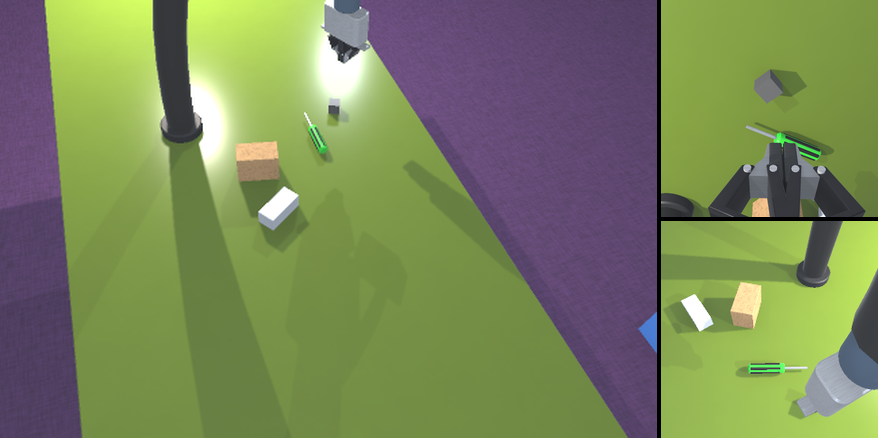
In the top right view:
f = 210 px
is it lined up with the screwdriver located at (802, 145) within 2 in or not no
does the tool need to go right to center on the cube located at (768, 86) no
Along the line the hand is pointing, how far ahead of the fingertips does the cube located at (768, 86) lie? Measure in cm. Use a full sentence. The approach depth from the fingertips to the cube located at (768, 86) is about 11.3 cm.
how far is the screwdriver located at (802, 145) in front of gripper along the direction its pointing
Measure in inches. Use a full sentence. Depth-wise, along the approach, the screwdriver located at (802, 145) lies in front of the fingers by 4.8 in.
